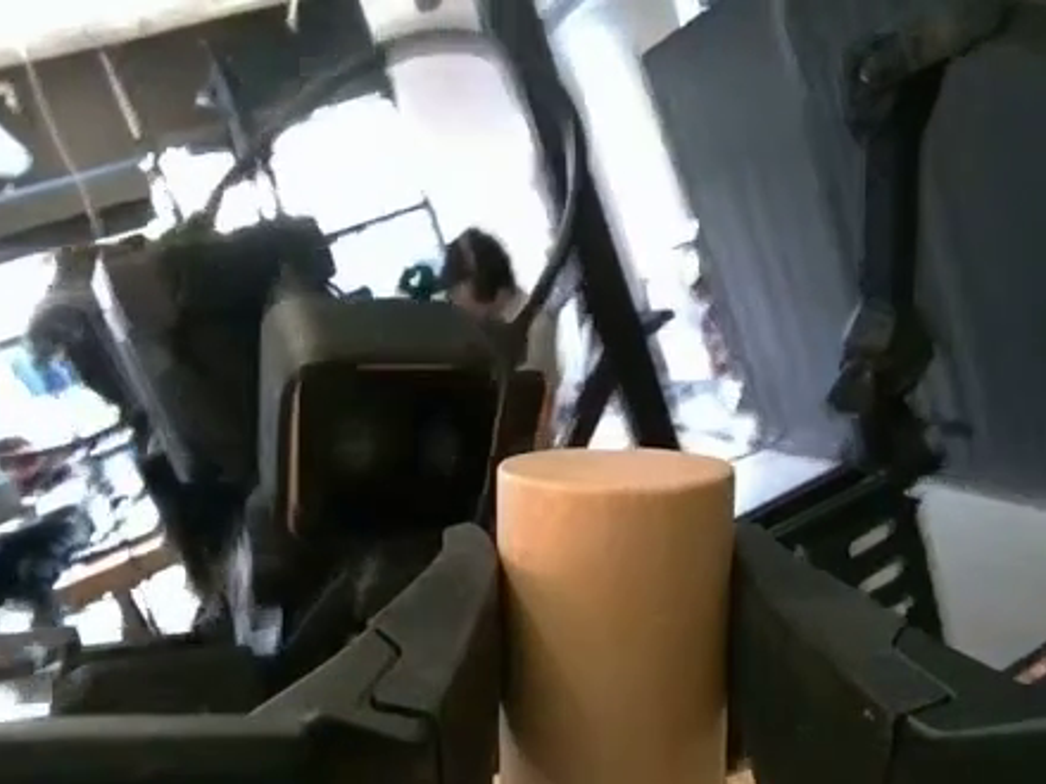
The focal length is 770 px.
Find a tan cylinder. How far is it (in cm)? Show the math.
Position in the image: (612, 623)
Edge pixels: (510, 650), (726, 656)
Size in pixels = √((726 - 510)² + (656 - 650)²) = 216 px
Physical size ≈ 2.5 cm
Depth = focal length · physical size / size in pixels = 770 · 2.5 / 216 = 8.9 cm
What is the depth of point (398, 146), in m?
3.873
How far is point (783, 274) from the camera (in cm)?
272.7
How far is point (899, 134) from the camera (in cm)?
71.7
